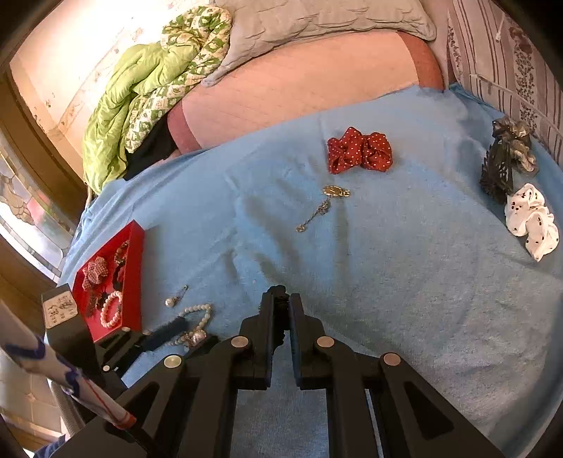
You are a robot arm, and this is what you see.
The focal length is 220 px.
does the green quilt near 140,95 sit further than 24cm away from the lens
yes

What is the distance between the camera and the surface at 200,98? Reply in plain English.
From where the picture was taken, the surface at 200,98 is about 46.2cm away.

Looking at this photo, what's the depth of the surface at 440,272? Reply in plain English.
Looking through the camera, the surface at 440,272 is about 14.9cm away.

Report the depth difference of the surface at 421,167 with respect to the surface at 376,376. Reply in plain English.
Subtracting the depth of the surface at 376,376 from that of the surface at 421,167 gives 16.4cm.

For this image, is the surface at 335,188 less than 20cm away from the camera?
no

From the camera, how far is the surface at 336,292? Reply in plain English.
The surface at 336,292 appears at a camera distance of 18.1cm.

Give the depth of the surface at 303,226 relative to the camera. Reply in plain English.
In this image, the depth of the surface at 303,226 is roughly 24.2cm.

